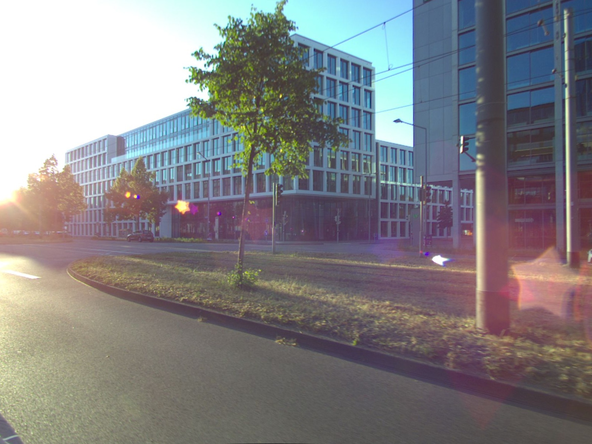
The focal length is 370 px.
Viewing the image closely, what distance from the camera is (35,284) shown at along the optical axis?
30.2 ft

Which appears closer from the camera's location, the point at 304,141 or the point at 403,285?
the point at 304,141

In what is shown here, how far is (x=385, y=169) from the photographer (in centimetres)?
7045

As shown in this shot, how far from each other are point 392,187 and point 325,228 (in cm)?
1898

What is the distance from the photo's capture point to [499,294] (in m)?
7.67

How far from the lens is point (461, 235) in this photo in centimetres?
3786

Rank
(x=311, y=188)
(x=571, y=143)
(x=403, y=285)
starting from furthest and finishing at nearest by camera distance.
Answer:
(x=311, y=188)
(x=571, y=143)
(x=403, y=285)

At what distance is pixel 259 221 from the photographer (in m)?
57.6

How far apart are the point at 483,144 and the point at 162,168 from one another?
241 ft

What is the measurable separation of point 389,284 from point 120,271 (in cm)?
705

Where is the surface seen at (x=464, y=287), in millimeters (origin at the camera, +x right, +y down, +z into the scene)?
(3743, 1415, 8467)

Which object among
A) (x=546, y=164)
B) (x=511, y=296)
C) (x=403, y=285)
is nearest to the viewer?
(x=511, y=296)

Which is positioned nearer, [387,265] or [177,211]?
[387,265]

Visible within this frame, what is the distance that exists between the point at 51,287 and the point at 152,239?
33.8m

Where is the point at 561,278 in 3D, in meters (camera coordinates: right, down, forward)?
(6.81, 1.42, 9.93)

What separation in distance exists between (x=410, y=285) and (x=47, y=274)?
1070 cm

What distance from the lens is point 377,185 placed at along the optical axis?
6838 centimetres

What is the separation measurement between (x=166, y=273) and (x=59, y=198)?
43704 mm

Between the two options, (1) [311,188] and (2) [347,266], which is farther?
(1) [311,188]

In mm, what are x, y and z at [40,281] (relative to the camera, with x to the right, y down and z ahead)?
(-7086, 1595, 9832)

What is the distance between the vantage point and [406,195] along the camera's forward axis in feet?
241

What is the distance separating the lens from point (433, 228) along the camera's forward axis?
7963 cm

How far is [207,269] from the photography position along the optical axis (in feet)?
39.0
